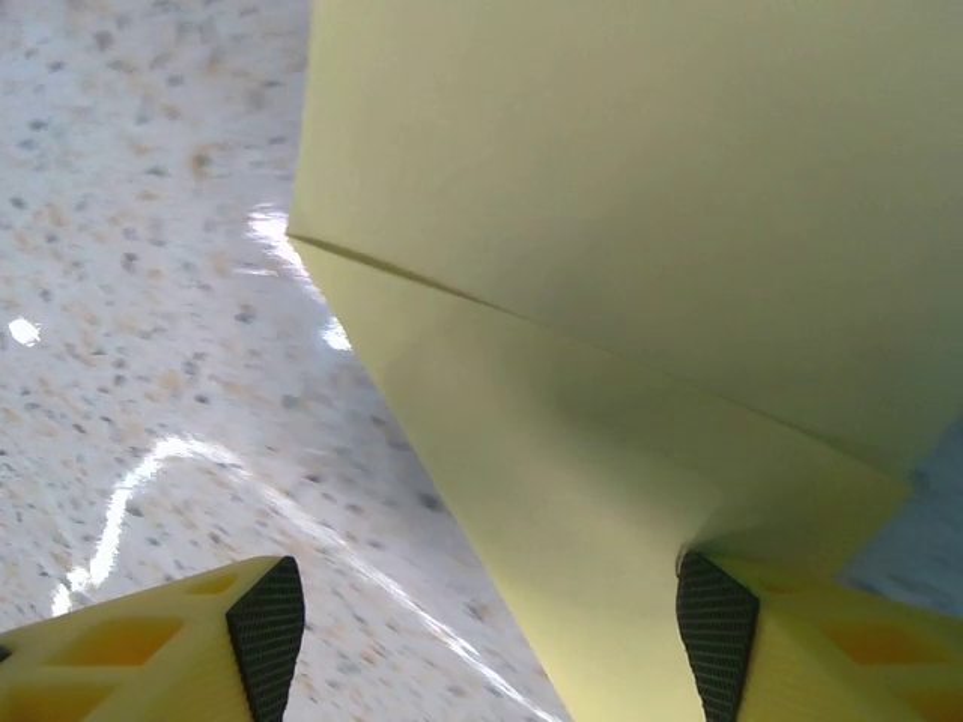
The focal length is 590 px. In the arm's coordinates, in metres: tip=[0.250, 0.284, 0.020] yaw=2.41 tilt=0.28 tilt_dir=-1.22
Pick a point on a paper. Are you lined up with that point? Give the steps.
Paper: at (632, 271)
Where the gripper would land: (508, 543)
Error right in the picture ≈ 0.018 m
Error up in the picture ≈ 0.049 m
Picture right, in the arm's axes = (cos(yaw), sin(yaw)) = (cos(2.41), sin(2.41)) = (-0.744, 0.668)
Picture up, in the arm's axes = (-sin(yaw), cos(yaw)) = (-0.668, -0.744)
Move = error right * picture right + error up * picture up = 0.018 * (-0.744, 0.668) + 0.049 * (-0.668, -0.744) = (-0.046, -0.024) m
Goal = tip + move = (0.250, 0.284) + (-0.046, -0.024) = (0.204, 0.260) m
Distance to move = sqrt((-0.046)^2 + (-0.024)^2) = 0.052 m
Lined up (within 0.02 m)? 0.052 >= 0.02, so no
